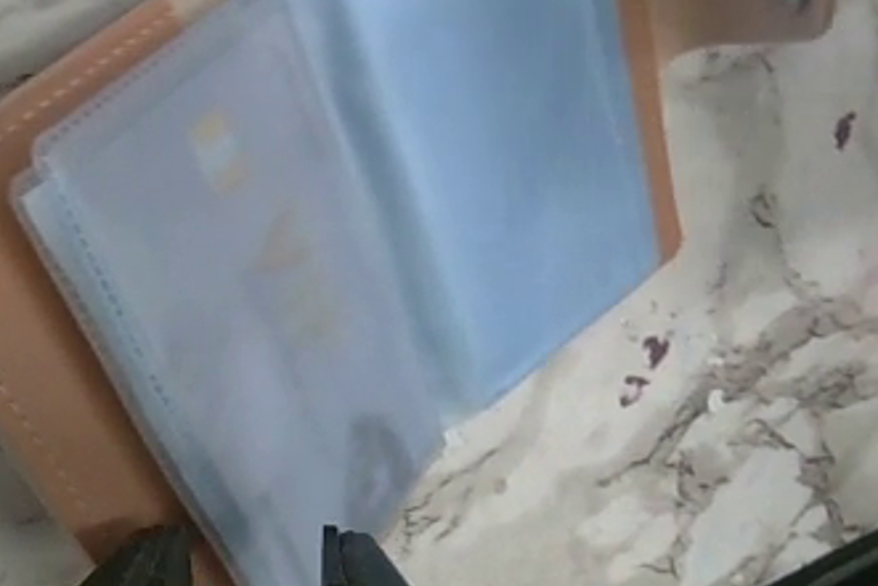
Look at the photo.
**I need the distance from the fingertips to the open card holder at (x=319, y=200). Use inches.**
2.3 inches

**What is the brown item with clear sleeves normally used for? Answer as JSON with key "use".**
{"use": "holding cards"}

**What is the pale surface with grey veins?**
A marble-patterned surface

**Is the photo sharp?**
No, the photo is rather soft and blurry.

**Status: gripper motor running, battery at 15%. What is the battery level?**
15%

